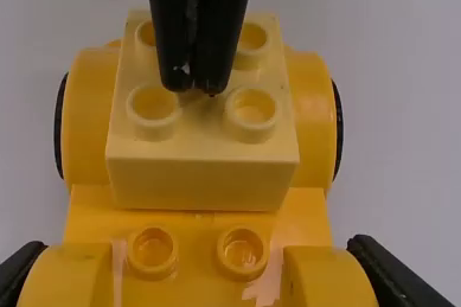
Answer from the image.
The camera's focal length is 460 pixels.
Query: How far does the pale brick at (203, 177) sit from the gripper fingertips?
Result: 25 mm
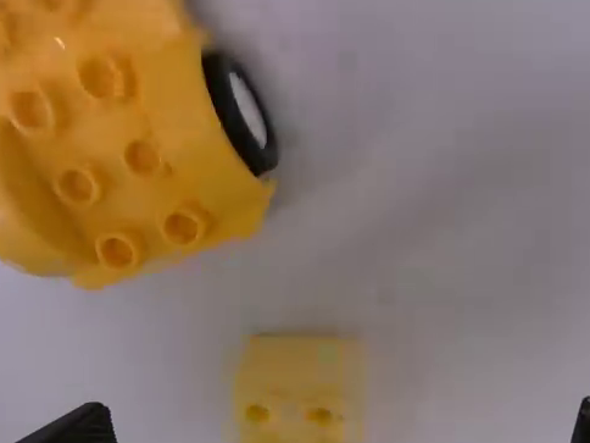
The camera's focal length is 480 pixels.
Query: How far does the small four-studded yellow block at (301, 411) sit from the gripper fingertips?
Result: 24 mm
